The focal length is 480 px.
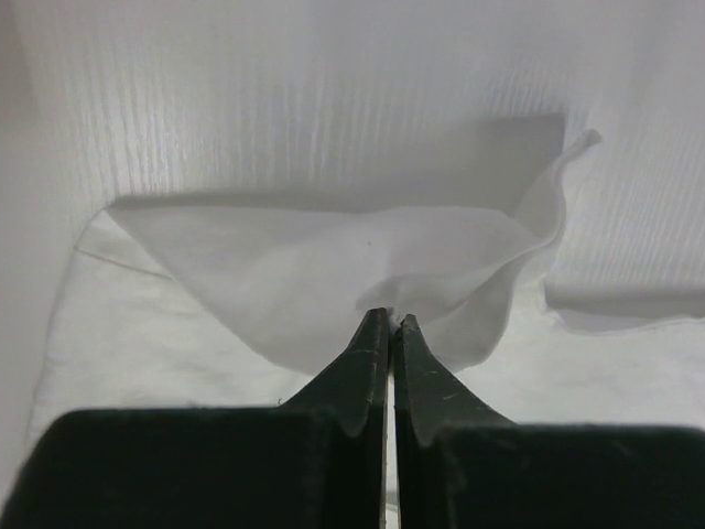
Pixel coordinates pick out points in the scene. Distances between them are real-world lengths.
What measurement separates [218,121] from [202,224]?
0.045 m

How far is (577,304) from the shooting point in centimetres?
23.0

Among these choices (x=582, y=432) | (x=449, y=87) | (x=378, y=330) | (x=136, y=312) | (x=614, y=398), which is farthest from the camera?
(x=614, y=398)

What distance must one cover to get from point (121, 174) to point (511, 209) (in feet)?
0.552

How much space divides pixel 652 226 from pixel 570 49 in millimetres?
93

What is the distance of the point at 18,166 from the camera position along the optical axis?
8.04 inches

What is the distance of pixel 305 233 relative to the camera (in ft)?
0.705

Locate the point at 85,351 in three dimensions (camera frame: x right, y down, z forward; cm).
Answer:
(-12.9, 4.2, 24.1)

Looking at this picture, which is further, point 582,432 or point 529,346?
point 529,346

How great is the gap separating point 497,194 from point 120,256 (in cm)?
17.0

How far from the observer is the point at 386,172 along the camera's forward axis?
0.204 metres

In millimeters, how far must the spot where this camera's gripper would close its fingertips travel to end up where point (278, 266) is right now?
88

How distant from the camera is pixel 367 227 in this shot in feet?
0.700

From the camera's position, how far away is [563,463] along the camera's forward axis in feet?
0.100

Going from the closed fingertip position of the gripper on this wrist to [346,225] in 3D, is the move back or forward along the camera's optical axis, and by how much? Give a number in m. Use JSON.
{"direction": "forward", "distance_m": 0.065}

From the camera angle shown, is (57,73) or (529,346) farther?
(529,346)

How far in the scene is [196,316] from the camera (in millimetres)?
233

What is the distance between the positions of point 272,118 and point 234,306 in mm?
90

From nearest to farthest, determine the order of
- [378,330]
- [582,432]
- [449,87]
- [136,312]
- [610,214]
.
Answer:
[582,432] → [378,330] → [449,87] → [610,214] → [136,312]

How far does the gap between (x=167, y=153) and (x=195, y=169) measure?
0.012 metres

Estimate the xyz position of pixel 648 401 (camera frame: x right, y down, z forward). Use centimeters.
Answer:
(16.8, 7.8, 25.6)

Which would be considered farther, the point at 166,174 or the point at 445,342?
the point at 445,342

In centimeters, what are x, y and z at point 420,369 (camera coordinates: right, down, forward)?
(1.4, 2.1, 9.6)

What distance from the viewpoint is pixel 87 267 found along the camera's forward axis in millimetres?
222

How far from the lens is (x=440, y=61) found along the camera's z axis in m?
0.185

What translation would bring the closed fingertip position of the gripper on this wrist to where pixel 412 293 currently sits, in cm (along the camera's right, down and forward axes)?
(1.7, -0.5, 7.8)

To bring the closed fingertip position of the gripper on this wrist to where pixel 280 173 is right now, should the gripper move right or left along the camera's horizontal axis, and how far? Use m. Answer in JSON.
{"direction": "left", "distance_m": 0.042}
